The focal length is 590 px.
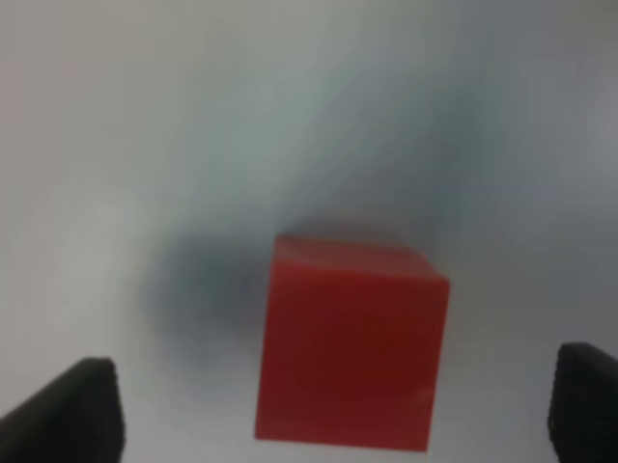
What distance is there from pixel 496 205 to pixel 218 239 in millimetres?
79

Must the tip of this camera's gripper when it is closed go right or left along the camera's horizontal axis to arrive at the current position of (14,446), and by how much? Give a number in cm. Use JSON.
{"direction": "left", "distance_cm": 4.6}

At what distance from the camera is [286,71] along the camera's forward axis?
15.9cm

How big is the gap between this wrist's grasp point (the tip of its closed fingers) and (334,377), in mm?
5

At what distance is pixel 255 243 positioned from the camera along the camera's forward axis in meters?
0.164

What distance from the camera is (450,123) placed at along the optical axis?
6.42 inches

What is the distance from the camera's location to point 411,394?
0.126 metres

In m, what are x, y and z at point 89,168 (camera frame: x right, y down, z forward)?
(-0.060, -0.017, 0.159)

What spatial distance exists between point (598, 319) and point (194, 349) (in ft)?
0.382

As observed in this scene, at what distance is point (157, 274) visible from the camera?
0.536 feet

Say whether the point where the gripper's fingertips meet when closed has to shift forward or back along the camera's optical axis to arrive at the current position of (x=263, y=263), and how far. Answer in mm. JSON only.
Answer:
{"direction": "forward", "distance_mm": 45}

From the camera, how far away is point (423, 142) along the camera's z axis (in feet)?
0.536

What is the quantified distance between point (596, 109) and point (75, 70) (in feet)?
0.464

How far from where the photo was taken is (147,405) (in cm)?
16.7

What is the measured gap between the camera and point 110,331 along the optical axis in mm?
165

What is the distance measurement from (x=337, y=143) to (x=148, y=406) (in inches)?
3.59

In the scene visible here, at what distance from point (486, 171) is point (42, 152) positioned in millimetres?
121

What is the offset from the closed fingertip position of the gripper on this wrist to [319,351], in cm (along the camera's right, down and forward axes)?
(-0.1, -0.5, 0.4)

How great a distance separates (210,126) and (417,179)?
2.31 inches

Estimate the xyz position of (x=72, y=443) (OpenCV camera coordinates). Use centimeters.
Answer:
(-4.1, 3.6, 10.1)

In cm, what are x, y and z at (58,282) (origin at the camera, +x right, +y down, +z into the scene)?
(-6.9, 1.4, 16.2)

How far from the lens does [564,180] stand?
6.56 inches
